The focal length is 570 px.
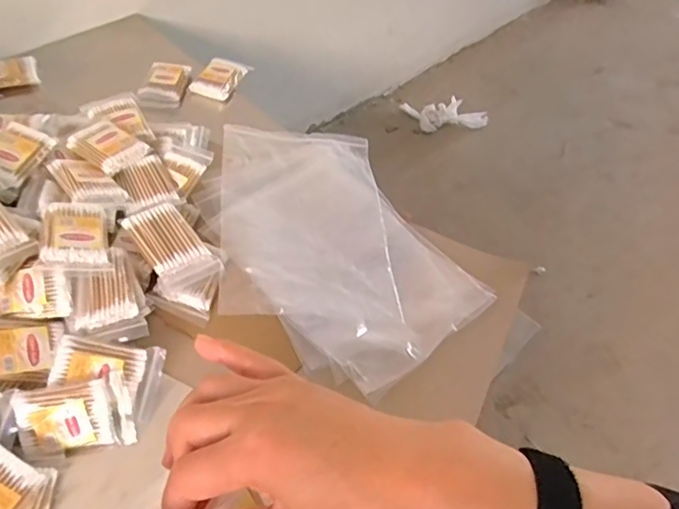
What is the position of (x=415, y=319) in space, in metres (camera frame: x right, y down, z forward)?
(0.080, 0.068, 0.596)

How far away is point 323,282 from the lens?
24.20 inches

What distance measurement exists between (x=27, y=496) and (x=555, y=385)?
97.0cm

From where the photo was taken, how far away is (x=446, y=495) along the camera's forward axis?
24.1 cm

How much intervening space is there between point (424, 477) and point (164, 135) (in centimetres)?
58.7

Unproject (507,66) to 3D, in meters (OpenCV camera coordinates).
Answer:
(0.562, -0.627, 1.893)

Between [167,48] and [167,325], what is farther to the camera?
[167,48]

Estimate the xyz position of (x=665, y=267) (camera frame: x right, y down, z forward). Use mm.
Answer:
(783, 30, 1363)

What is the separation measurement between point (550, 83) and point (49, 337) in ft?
5.869

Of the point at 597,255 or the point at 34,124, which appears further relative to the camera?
the point at 597,255

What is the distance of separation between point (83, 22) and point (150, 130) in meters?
1.358

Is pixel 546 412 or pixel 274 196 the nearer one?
pixel 274 196

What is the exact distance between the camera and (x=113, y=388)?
492mm

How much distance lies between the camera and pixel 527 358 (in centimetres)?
116.1

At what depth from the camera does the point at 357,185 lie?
0.715 metres

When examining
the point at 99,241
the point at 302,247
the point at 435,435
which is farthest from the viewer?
the point at 302,247

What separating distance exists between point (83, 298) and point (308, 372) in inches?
8.70

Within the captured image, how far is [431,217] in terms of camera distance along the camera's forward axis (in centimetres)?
142.7

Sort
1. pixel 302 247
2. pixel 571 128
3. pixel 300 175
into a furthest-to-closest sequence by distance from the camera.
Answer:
1. pixel 571 128
2. pixel 300 175
3. pixel 302 247

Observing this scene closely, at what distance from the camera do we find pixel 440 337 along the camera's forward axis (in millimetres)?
583

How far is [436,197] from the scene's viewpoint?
1416mm

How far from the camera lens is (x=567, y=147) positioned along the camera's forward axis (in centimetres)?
164.1

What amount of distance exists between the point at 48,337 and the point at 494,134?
139.0 centimetres
